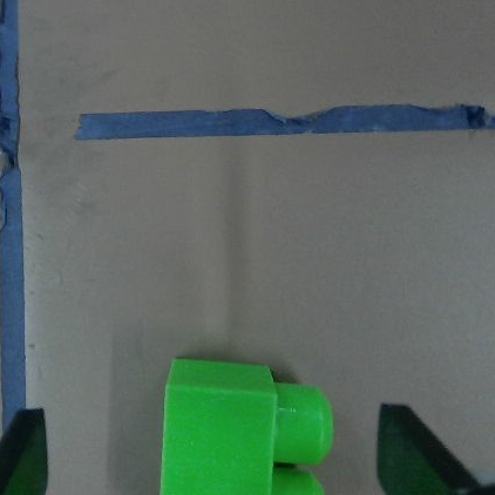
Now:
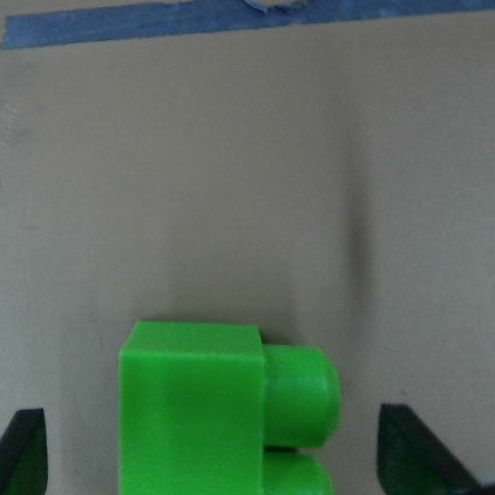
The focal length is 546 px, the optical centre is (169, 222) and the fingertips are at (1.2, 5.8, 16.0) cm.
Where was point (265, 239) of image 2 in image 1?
[277, 298]
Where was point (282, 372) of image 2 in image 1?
[289, 405]
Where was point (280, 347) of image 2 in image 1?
[288, 385]
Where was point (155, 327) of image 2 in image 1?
[190, 365]
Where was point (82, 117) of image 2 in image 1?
[137, 196]
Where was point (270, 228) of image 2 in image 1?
[281, 289]
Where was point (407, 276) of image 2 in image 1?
[387, 332]
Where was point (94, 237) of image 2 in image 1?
[142, 290]
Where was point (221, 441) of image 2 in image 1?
[241, 457]
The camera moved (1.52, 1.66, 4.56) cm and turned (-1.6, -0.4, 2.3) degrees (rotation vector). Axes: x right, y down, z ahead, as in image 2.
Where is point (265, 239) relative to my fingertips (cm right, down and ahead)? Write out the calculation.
Match in image 1: (277, 298)
Lens distortion: small
With the camera's turn undone = (277, 298) rotated by (1.6, 0.4, -2.3) degrees = (283, 278)
Disparity in y = 278 − 239 = 39 px
Pixels from centre = 278 − 222 = 56 px
Depth = (focal length × move down − pixels from centre × move ahead) ÷ disparity = (546 × 1.66 − 56 × 4.56) ÷ 39 = (906.36 − 255.36) ÷ 39 = 651 ÷ 39 = 16.7 cm
Right of the camera = (x − centre x) × depth ÷ focal length = (265 − 169) × 16.7 ÷ 546 = 2.9 cm
Down from the camera = (y − centre y) × depth ÷ focal length = (239 − 222) × 16.7 ÷ 546 = 0.5 cm
From the fingertips = (right, down, depth) − fingertips = (2.9, 0.5, 16.7) − (1.2, 5.8, 16.0) = (1.7, -5.3, 0.7) cm
Between the fingers? no
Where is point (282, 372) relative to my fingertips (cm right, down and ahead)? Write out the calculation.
Match in image 1: (289, 405)
Lens distortion: small
With the camera's turn undone = (289, 405) rotated by (1.6, 0.4, -2.3) degrees = (299, 383)
Disparity in x = 299 − 282 = 17 px
Pixels from centre = 299 − 169 = 130 px
Depth = (focal length × move right − pixels from centre × move ahead) ÷ disparity = (546 × 1.52 − 130 × 4.56) ÷ 17 = (829.92 − 592.8) ÷ 17 = 237.12 ÷ 17 = 13.9 cm
Right of the camera = (x − centre x) × depth ÷ focal length = (282 − 169) × 13.9 ÷ 546 = 2.9 cm
Down from the camera = (y − centre y) × depth ÷ focal length = (372 − 222) × 13.9 ÷ 546 = 3.8 cm
From the fingertips = (right, down, depth) − fingertips = (2.9, 3.8, 13.9) − (1.2, 5.8, 16.0) = (1.7, -2.0, -2.1) cm
Between the fingers? no
